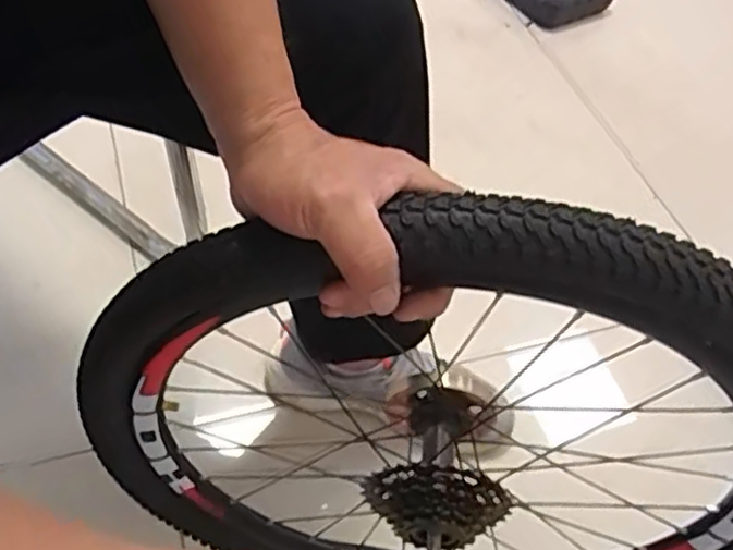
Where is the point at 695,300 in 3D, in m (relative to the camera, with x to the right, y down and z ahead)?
(0.167, 0.012, 0.379)

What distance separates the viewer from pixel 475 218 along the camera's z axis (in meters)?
0.366

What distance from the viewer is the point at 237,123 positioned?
1.257 ft

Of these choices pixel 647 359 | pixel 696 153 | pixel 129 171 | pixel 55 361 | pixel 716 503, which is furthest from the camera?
pixel 696 153

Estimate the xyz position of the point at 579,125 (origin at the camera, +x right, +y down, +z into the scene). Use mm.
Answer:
(385, -271, 1320)

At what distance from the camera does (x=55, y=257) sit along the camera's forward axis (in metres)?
0.995

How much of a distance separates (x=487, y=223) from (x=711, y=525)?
36.8cm

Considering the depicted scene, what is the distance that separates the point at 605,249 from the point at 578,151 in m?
1.016

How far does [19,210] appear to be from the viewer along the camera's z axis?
997mm

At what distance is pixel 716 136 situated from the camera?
160.1 cm

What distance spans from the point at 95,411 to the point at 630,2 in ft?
5.076

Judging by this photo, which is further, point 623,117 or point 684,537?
point 623,117

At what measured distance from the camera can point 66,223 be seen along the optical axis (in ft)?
3.333

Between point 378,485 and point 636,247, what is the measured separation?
0.270 m

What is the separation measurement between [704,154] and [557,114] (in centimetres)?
45.4

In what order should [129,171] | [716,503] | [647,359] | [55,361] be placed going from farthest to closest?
[129,171]
[55,361]
[647,359]
[716,503]

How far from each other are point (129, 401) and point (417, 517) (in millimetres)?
217

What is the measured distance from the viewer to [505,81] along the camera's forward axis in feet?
4.627

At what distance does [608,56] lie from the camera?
5.493 ft

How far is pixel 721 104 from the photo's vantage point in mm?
1617

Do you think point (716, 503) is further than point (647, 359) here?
No

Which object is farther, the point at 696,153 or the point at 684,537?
the point at 696,153

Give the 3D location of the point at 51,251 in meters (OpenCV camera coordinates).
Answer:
(-0.432, -0.034, 0.996)
